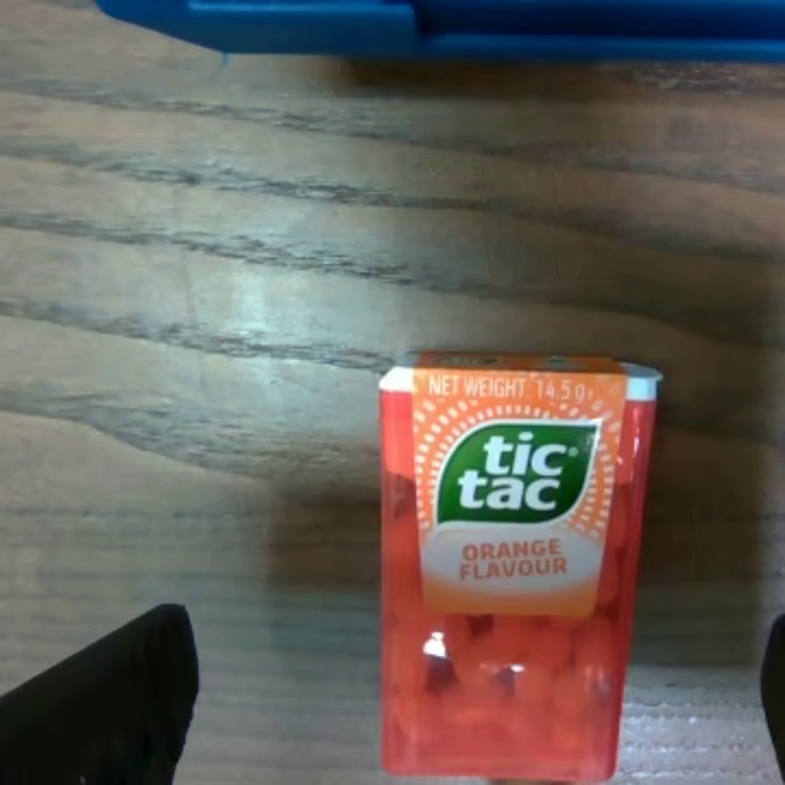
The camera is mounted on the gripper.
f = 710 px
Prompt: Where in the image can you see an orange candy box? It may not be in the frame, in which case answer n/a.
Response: (522, 570)

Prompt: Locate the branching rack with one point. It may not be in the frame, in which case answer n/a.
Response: n/a

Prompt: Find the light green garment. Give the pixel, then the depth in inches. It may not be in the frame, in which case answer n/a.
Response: n/a

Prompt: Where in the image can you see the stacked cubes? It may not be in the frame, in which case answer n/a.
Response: n/a

